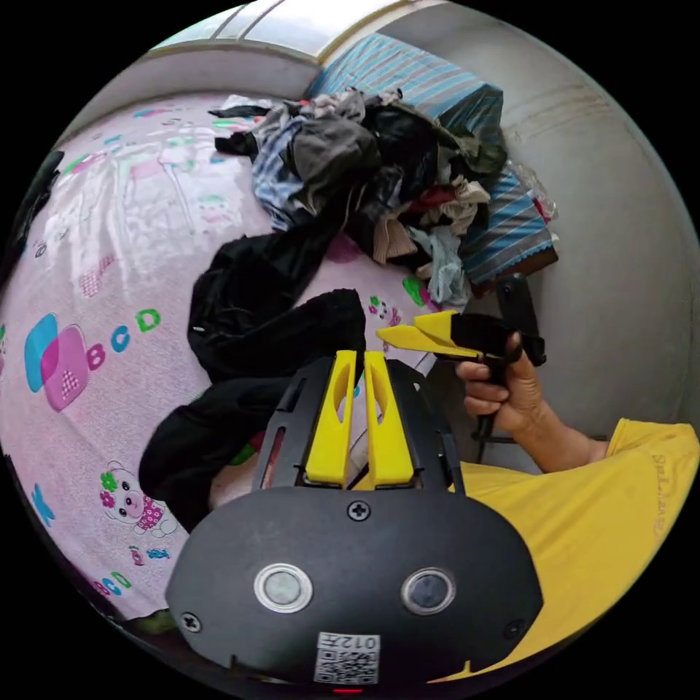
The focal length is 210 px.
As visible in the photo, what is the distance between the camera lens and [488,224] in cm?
95.5

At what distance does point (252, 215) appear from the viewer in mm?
478

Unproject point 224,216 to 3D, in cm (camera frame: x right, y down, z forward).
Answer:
(-35.2, -38.4, 42.4)

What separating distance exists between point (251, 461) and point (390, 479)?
367 mm

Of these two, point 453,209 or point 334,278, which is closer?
point 334,278

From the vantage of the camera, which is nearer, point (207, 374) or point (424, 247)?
point (207, 374)

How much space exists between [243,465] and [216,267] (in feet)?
1.355

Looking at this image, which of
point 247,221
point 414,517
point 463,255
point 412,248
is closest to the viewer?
point 414,517

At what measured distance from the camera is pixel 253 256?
40.5cm

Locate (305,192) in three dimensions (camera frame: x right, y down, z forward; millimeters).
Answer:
(-139, -483, 486)

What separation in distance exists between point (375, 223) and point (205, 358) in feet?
2.269

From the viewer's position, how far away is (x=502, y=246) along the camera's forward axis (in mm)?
1017

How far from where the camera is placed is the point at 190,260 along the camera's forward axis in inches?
13.79

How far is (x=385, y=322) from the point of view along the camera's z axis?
0.646m

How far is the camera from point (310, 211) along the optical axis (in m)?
0.529

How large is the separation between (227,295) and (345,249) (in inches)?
17.29

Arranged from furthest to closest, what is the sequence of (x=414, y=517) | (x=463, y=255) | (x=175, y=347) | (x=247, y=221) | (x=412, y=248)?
(x=463, y=255) > (x=412, y=248) > (x=247, y=221) > (x=175, y=347) > (x=414, y=517)

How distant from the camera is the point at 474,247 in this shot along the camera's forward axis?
3.705 feet

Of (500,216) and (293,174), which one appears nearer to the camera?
(293,174)

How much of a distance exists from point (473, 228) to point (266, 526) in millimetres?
1575

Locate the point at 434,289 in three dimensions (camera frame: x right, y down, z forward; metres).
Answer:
(0.369, -0.301, 0.852)

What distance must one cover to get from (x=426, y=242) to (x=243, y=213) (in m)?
0.704

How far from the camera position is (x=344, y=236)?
663mm
